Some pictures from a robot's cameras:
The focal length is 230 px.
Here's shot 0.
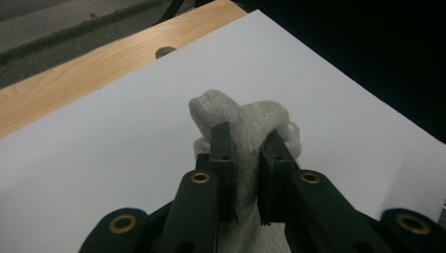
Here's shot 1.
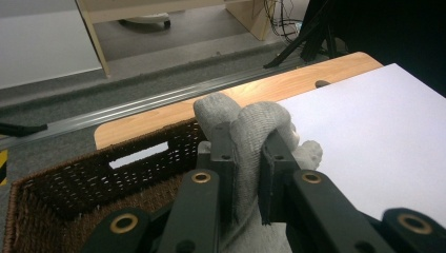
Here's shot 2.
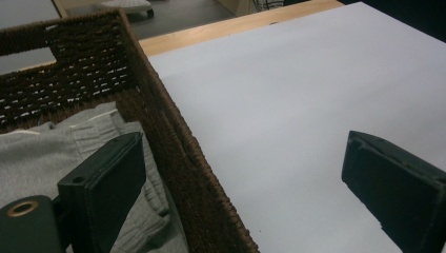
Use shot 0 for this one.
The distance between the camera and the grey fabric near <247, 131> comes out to 9.2 centimeters.
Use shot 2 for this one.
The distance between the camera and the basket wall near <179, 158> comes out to 22.3 centimeters.
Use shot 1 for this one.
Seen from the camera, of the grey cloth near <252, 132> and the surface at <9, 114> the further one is the surface at <9, 114>.
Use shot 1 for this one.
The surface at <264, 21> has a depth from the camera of 173.0 centimeters.
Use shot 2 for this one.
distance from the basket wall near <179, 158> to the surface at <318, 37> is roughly 42.1 centimeters
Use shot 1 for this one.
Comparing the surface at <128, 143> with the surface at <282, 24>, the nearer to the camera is the surface at <128, 143>.
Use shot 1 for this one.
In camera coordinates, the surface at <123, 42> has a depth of 169.0 centimeters.
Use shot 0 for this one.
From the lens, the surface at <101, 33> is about 129.1 centimeters away.
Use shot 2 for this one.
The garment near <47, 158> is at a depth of 23.4 centimeters.
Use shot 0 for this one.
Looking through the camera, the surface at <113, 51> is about 42.8 centimeters away.
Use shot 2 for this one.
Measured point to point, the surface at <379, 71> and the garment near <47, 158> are 51.9 centimeters apart.
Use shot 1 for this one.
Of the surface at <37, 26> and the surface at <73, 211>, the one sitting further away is the surface at <37, 26>.
